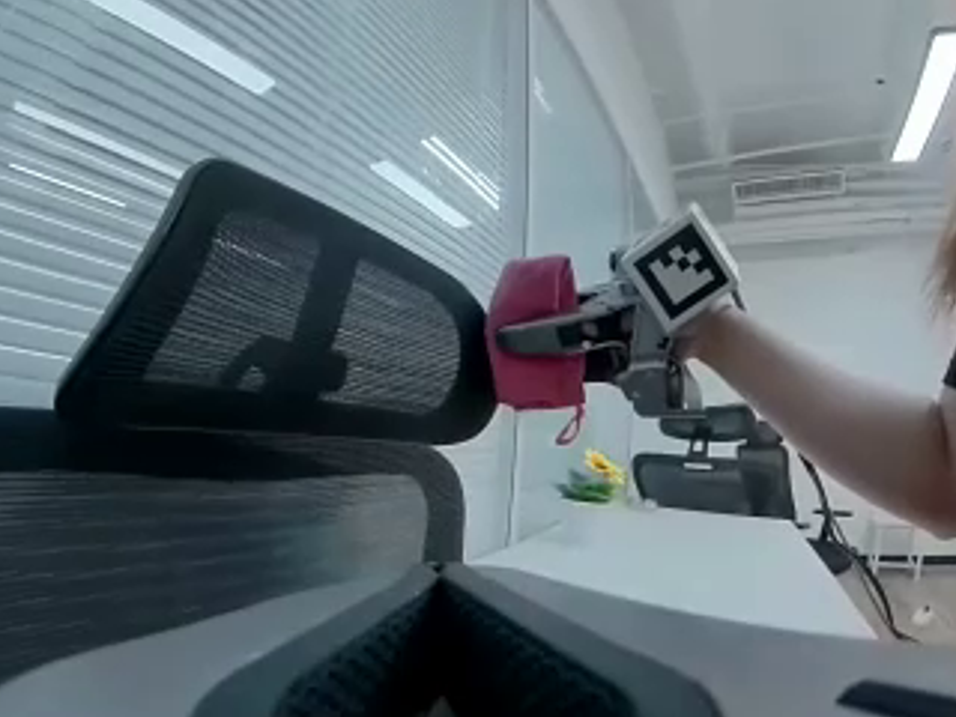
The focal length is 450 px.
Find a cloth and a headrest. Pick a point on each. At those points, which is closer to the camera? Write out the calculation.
Cloth: pixel (530, 291), depth ≈ 37.3 cm
Headrest: pixel (273, 330), depth ≈ 29.2 cm
Depths: 29.2 < 37.3
Answer: headrest
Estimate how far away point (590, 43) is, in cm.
157.7
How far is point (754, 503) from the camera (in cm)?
141.5
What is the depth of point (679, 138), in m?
3.212
